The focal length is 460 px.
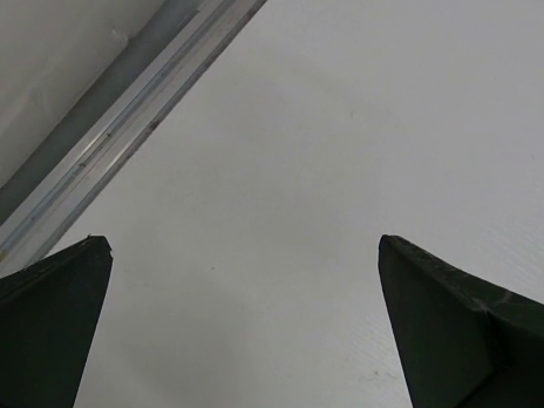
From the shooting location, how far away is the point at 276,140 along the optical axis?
30.5 cm

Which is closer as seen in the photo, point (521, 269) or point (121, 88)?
point (521, 269)

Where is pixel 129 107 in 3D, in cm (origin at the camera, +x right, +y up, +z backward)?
(-10.8, 7.3, -34.1)

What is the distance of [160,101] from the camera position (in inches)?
12.90

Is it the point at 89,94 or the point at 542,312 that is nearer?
the point at 542,312

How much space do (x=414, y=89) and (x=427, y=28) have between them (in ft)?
0.183

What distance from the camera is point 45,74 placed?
31.7 cm

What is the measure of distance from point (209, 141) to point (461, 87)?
0.596 feet

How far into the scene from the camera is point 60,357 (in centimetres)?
11.4

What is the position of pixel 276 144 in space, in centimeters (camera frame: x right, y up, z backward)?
(0.3, 3.9, -30.4)

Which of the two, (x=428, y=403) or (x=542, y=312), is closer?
(x=542, y=312)

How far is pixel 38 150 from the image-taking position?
35.1cm

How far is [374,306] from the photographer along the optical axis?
0.272 metres

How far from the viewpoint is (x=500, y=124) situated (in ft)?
1.039

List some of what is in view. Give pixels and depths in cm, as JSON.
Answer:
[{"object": "grey metal rail", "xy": [150, 94], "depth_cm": 34.1}]

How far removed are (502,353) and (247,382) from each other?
0.200m

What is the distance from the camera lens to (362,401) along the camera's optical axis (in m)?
0.255

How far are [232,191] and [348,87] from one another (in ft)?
0.367
